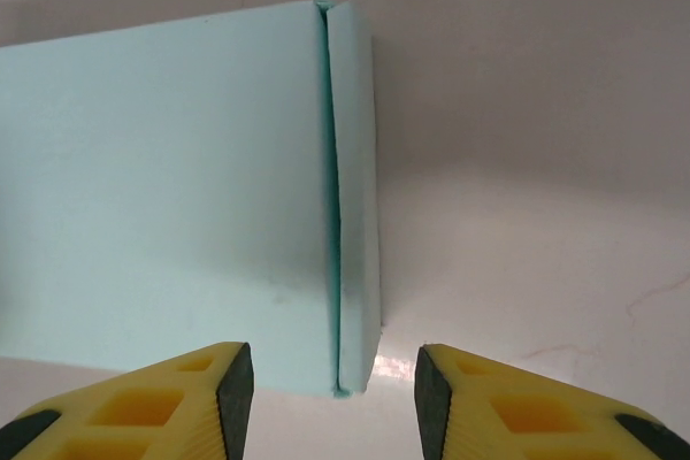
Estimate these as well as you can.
The box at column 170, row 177 — how much sideways and how much up or down to line up? Roughly is fine.
Answer:
left: 5cm / up: 2cm
Along the gripper's axis, how far is the box ahead of the jaws? Roughly is fine.
Answer:
5cm
